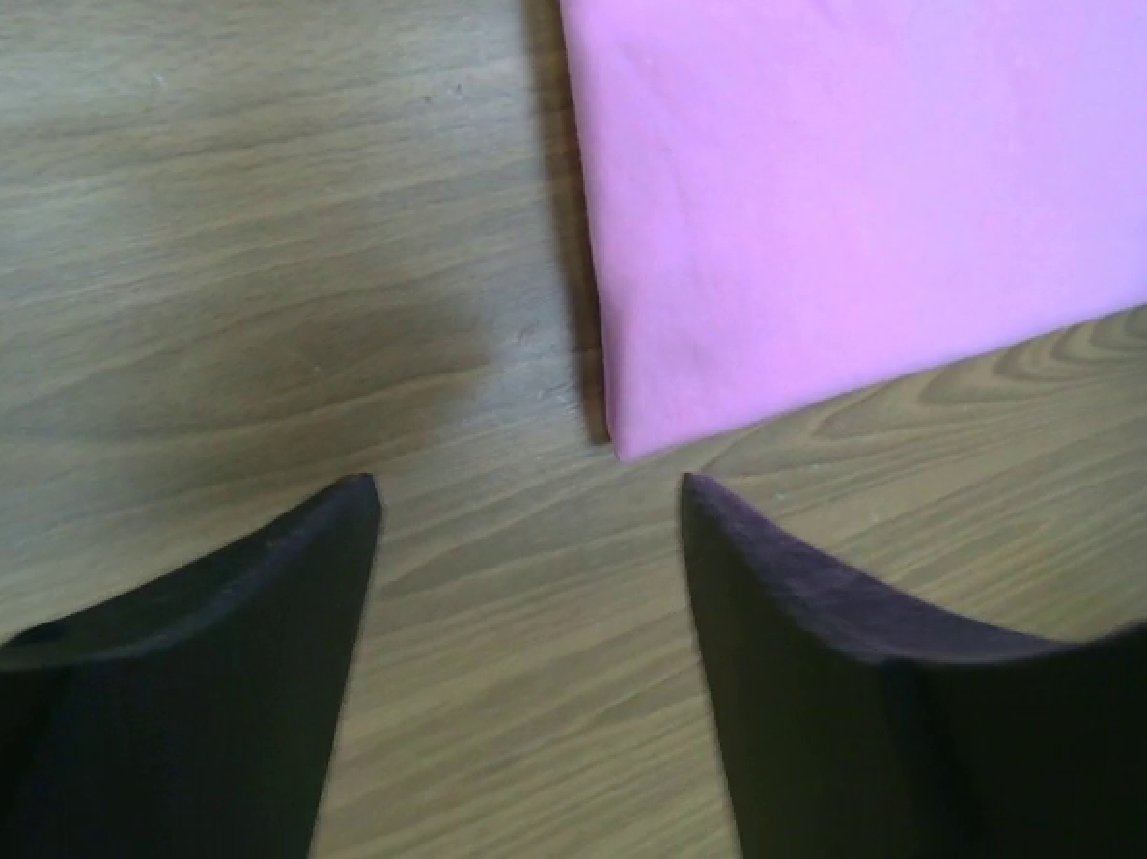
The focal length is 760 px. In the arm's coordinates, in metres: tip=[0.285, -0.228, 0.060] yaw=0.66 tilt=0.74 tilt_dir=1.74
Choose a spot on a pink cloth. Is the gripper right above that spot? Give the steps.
Pink cloth: pixel (875, 153)
Spot straight below the gripper: (458, 425)
Offset right in the picture ≈ 0.116 m
Offset up in the picture ≈ 0.067 m
Picture right, in the arm's axes = (cos(yaw), sin(yaw)) = (cos(0.66), sin(0.66)) = (0.790, 0.613)
Picture up, in the arm's axes = (-sin(yaw), cos(yaw)) = (-0.613, 0.790)
Move = offset right × picture right + offset up × picture up = 0.116 × (0.790, 0.613) + 0.067 × (-0.613, 0.790) = (0.051, 0.124) m
New position = tip + move = (0.285, -0.228) + (0.051, 0.124) = (0.336, -0.104) m
Distance to move = √(0.051² + 0.124²) = 0.134 m
Lined up (within 0.02 m)? 0.134 ≥ 0.02, so no
